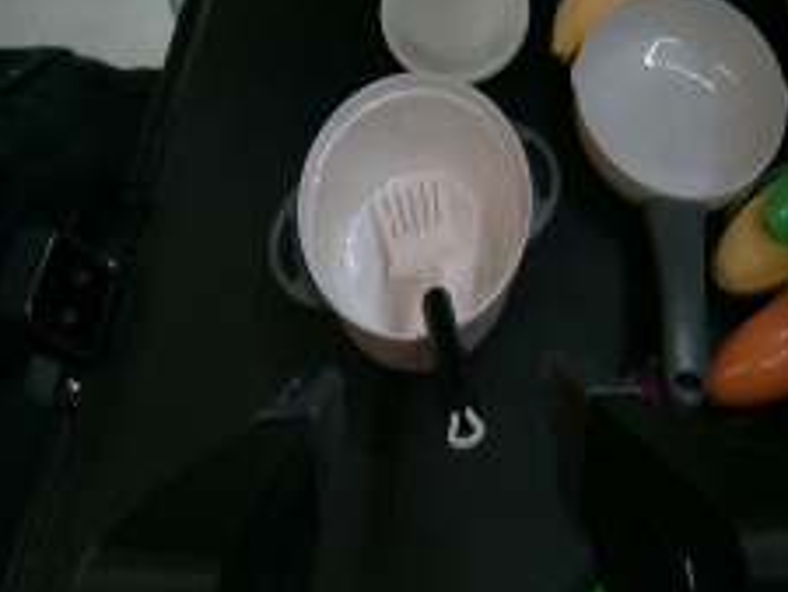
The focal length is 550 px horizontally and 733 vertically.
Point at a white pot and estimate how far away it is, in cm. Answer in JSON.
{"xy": [365, 155], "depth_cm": 31.3}
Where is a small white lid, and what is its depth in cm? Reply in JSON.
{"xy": [457, 5], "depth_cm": 39.7}
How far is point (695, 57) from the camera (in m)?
0.354
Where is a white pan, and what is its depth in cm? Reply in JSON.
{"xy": [681, 92], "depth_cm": 35.1}
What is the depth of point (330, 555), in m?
0.279
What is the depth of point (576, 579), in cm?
27.1
